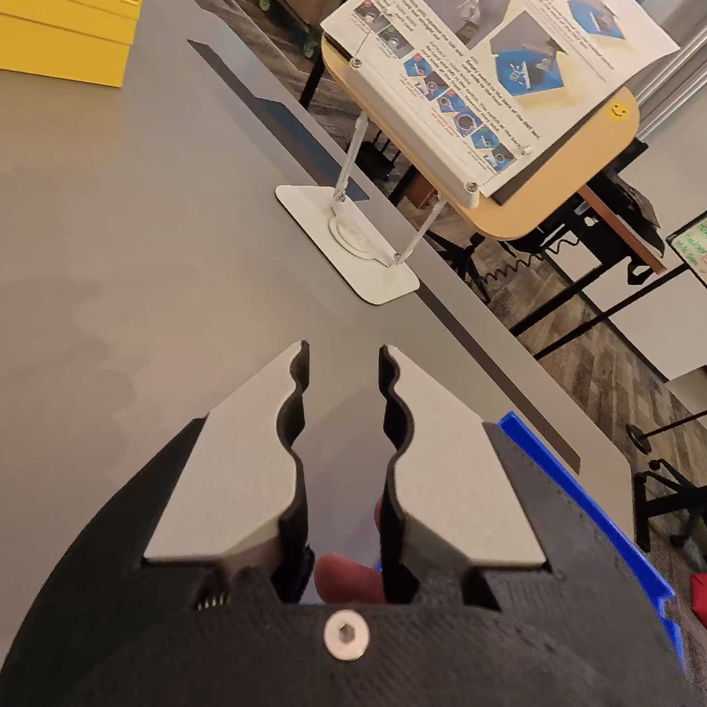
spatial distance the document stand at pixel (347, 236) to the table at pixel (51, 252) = 36.4 centimeters.
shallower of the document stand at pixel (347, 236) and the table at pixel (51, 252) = The table.
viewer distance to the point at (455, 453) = 8.3 centimeters.
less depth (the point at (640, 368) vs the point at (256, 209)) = The point at (256, 209).
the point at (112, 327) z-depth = 28.4 centimeters.
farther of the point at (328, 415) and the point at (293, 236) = The point at (293, 236).
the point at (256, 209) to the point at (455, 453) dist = 47.6 centimeters.
